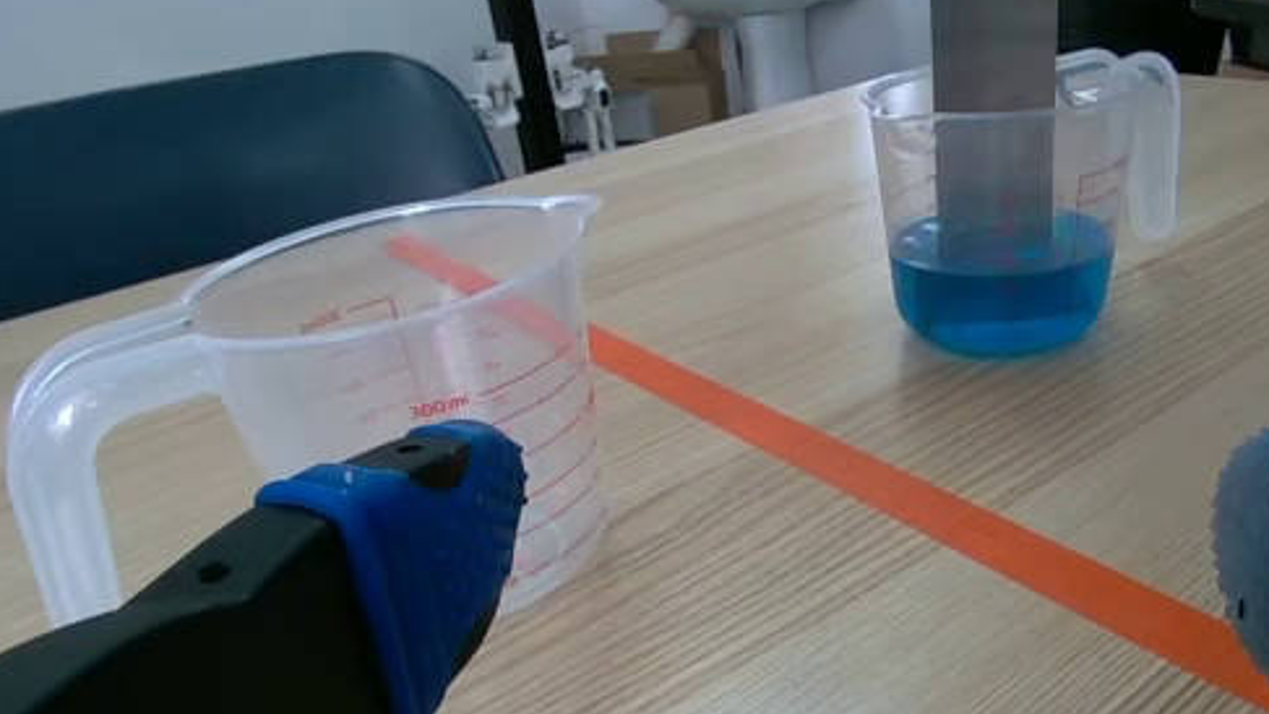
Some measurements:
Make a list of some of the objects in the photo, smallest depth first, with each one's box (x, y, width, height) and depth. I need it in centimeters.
clear plastic measuring cup: [8, 198, 597, 427], 19.6 cm
clear plastic measuring cup: [863, 50, 317, 304], 32.8 cm
cardboard box: [581, 29, 149, 107], 249.9 cm

